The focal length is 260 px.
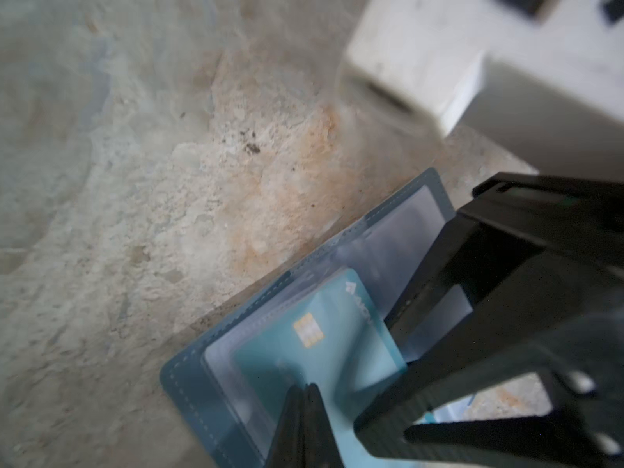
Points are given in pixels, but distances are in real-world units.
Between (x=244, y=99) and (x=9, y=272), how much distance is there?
0.332ft

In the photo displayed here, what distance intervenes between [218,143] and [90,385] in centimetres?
9.3

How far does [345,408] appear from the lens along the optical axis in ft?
0.324

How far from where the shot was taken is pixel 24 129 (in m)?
0.085

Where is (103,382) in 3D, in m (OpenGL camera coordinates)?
(-0.069, -0.046, -0.081)

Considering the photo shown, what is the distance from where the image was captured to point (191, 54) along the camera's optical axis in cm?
11.2

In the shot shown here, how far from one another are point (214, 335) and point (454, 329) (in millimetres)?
80

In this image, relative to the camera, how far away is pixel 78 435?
0.076 m

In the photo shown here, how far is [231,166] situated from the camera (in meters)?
0.111

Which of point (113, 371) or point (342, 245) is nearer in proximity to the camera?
point (113, 371)

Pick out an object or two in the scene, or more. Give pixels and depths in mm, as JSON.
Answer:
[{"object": "card holder", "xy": [192, 389], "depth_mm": 88}, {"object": "teal credit card", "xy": [338, 324], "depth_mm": 99}]

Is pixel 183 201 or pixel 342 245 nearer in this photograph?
pixel 183 201

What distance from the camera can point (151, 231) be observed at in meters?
0.095

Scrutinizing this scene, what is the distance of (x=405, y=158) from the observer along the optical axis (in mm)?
154

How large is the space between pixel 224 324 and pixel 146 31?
0.113 meters

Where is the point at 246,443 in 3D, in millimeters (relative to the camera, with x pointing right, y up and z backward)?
(-23, -70, -89)

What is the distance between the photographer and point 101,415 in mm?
80

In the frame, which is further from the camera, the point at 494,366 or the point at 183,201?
the point at 183,201
